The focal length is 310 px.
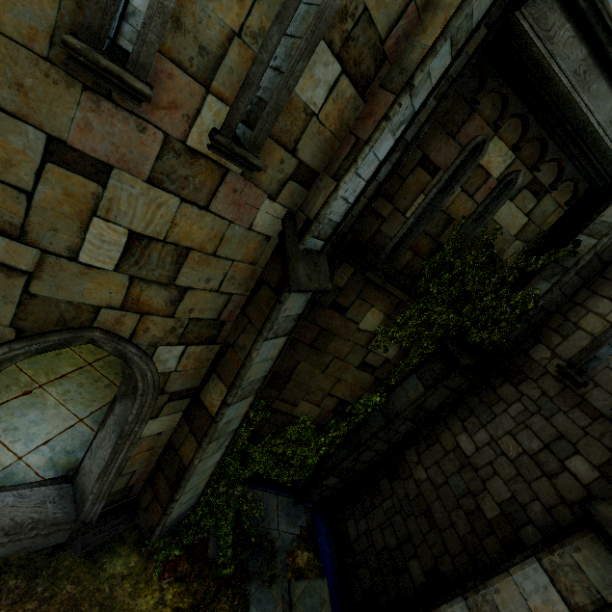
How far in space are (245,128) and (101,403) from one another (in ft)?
22.2

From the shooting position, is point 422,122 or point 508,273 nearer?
point 422,122

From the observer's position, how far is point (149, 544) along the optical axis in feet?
16.8

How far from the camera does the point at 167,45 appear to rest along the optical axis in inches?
86.0

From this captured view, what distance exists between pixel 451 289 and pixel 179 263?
16.7 feet

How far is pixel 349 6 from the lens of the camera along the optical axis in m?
2.58

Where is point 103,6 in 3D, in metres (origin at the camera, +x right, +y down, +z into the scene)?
(-1.27, -1.88, 1.94)

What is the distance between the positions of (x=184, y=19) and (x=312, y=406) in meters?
6.53

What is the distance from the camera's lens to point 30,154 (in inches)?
88.0

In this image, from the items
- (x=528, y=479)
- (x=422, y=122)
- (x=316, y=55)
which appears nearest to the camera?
(x=316, y=55)

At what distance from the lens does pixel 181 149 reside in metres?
2.61

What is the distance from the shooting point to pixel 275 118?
279 cm

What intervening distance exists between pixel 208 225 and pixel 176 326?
4.32ft

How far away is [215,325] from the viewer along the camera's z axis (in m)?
4.13

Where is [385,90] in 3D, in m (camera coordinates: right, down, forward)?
(0.83, -2.28, 3.26)

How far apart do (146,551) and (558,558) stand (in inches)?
239

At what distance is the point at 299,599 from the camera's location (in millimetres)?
5766

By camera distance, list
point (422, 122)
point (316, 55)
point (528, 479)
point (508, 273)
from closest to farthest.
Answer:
point (316, 55) → point (422, 122) → point (528, 479) → point (508, 273)

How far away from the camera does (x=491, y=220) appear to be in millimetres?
5752

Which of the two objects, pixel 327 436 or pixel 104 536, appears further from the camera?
pixel 327 436

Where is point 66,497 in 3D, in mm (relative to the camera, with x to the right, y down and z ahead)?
(-3896, 3114, 4990)

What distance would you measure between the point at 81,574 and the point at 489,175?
920 centimetres

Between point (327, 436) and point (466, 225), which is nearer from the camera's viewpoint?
point (466, 225)
